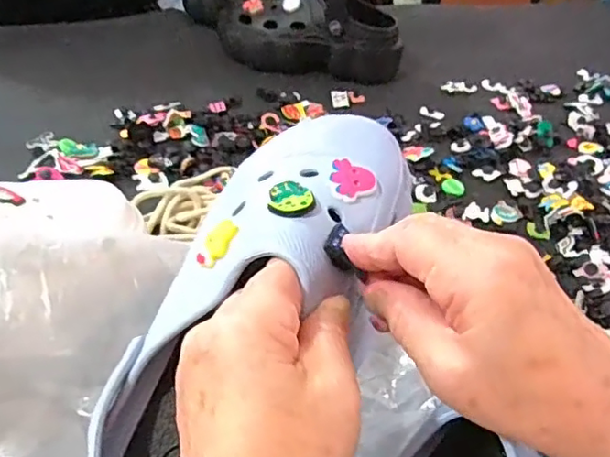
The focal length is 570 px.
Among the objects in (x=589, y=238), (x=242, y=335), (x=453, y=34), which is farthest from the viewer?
(x=453, y=34)

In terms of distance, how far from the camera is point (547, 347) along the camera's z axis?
0.19 metres

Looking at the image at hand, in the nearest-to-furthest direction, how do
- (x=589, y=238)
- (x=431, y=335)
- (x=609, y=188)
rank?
(x=431, y=335) < (x=589, y=238) < (x=609, y=188)

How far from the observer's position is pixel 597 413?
0.19 m

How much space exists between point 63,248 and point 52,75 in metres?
0.45

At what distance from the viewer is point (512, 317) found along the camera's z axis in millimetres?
190

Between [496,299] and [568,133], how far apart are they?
59.9cm

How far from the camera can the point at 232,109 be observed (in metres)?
0.70

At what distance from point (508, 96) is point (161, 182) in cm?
48.1

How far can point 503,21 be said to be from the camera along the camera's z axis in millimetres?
905

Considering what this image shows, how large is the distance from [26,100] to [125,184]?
0.21 metres

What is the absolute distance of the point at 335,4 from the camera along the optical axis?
74.3 centimetres

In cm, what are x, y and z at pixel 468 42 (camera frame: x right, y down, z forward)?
(24.9, -28.0, 86.9)

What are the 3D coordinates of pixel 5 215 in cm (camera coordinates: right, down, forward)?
(-19.9, -0.7, 39.8)

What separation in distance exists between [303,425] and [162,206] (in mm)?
392

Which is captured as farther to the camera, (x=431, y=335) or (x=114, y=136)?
(x=114, y=136)

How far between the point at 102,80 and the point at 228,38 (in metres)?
0.17

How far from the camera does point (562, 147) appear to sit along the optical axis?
68.9 centimetres

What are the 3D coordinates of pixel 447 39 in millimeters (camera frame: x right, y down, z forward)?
(216, -283, 868)

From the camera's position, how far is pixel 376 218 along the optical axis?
0.29 metres

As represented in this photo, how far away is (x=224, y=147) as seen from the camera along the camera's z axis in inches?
24.94

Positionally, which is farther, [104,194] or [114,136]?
[114,136]
